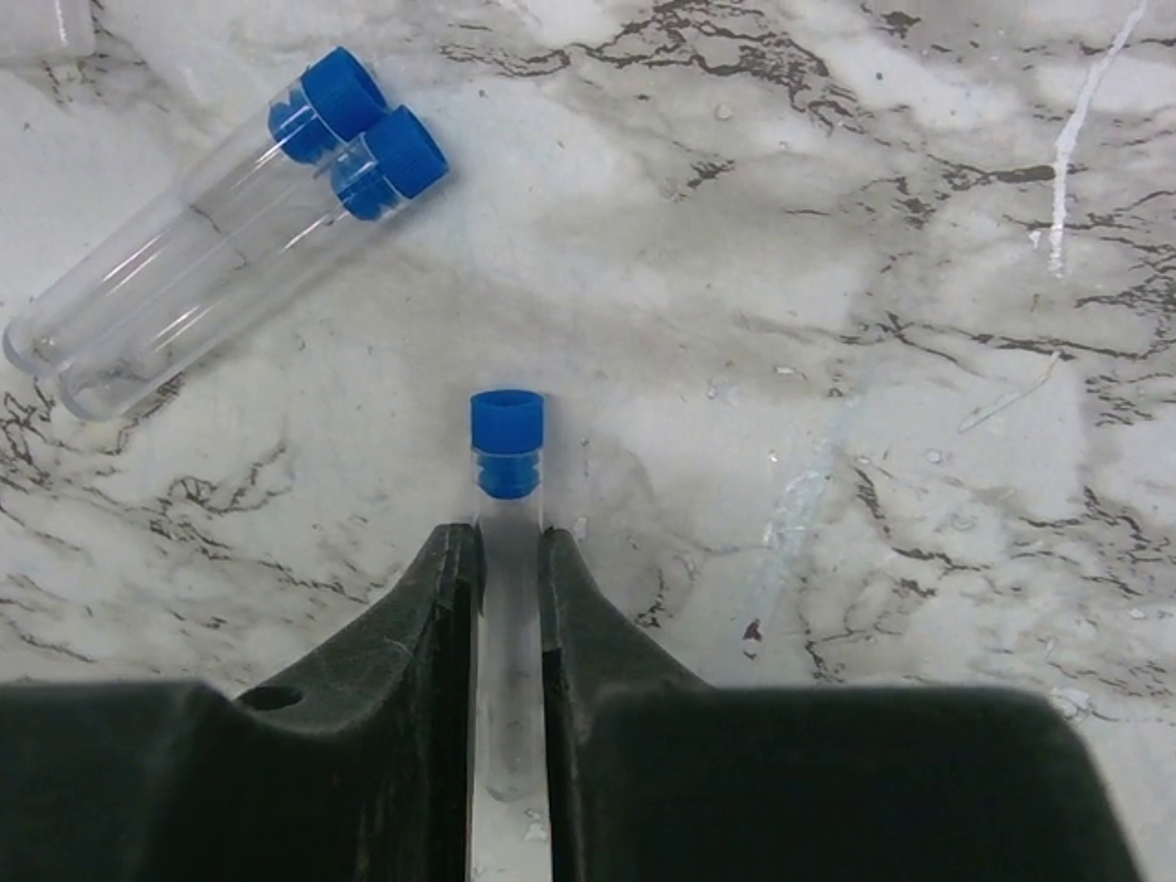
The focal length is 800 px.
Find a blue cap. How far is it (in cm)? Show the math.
Pixel: (337, 96)
Opposite edges: (278, 141), (369, 76)
Span in the image = √((369 - 278)² + (141 - 76)²) = 112 px
Actual span ≈ 1.8 cm
Distance from the camera = focal length × actual span / span in the image = 800 × 1.8 / 112 = 12.9 cm
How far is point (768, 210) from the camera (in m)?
0.13
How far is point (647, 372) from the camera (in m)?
0.14
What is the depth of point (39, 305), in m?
0.15
